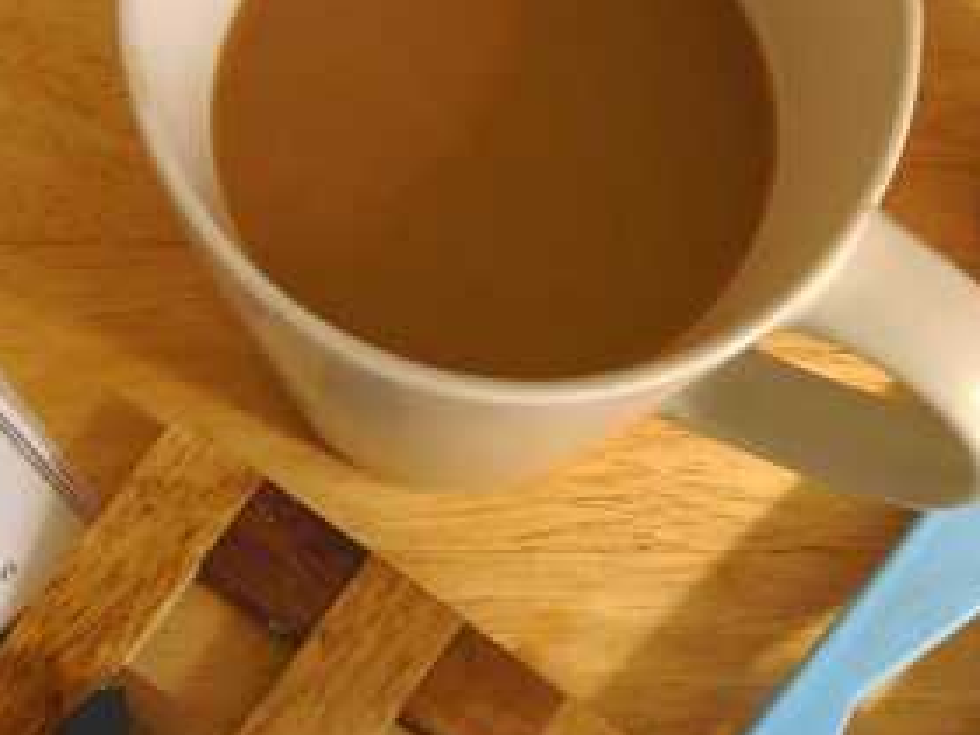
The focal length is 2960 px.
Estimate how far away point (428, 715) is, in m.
0.436
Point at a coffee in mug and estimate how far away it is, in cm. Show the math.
Pixel: (495, 124)
Edges: (222, 54), (768, 194)
Span in the image = √((768 − 222)² + (194 − 54)²) = 564 px
Actual span ≈ 7.5 cm
Distance = focal length × actual span / span in the image = 2960 × 7.5 / 564 = 39.4 cm
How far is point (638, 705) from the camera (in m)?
0.448
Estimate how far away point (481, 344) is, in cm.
39.3
